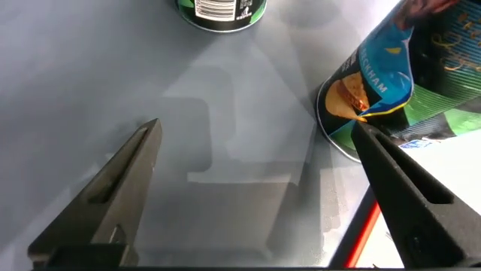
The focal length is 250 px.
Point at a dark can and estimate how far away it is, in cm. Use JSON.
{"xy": [221, 16], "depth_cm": 15.0}
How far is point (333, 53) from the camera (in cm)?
16.5
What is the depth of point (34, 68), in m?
0.146
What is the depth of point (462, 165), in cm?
15.8
